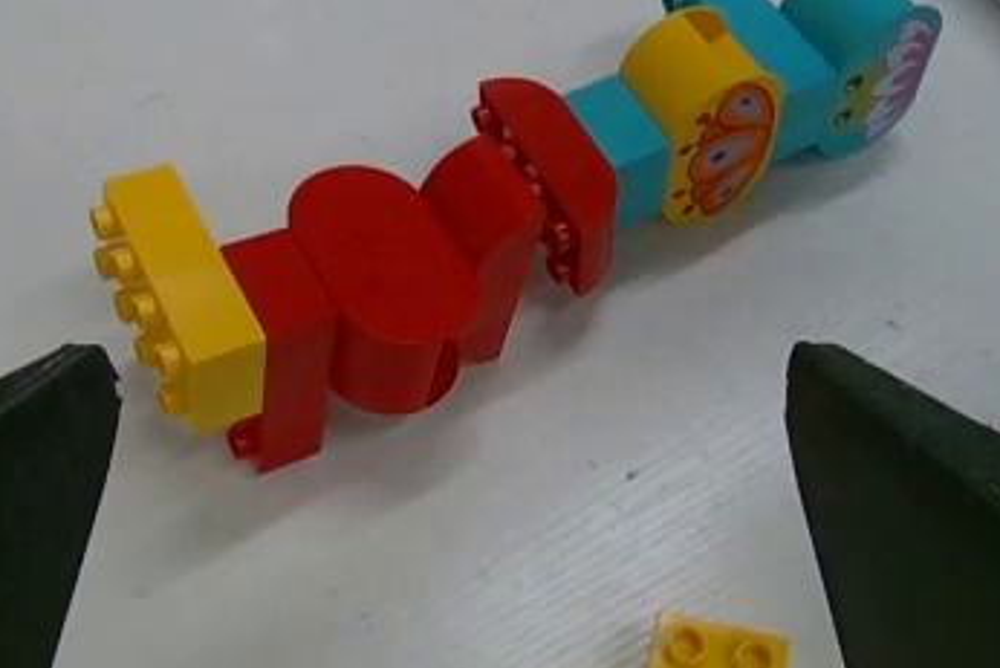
Should a stitched panorama frame go on the right or left edge to reveal more space on the red block at (267, 264)'s side of the gripper?
left
Does hugging the left side of the frame give more or less clearance from the red block at (267, 264) than hugging the right side?
less
